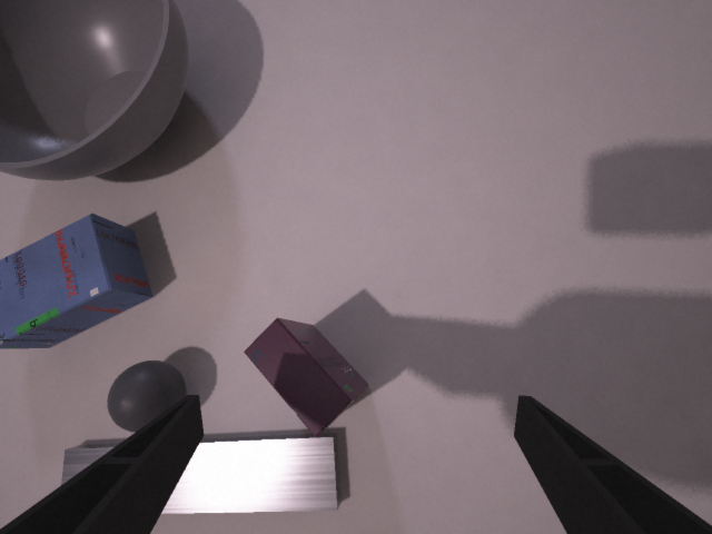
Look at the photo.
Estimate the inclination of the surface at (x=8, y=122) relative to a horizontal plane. Around 55°
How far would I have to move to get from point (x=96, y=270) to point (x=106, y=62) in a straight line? Around 15 centimetres
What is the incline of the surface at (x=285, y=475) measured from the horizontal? Around 0°
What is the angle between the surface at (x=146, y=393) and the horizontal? Around 36°
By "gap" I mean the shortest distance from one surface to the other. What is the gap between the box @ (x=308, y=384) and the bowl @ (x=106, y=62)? Around 12 centimetres
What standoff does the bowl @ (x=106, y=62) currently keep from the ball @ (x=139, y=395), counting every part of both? Around 10 centimetres
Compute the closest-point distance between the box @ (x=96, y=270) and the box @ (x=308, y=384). Around 8 centimetres
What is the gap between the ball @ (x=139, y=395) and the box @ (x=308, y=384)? Around 5 centimetres
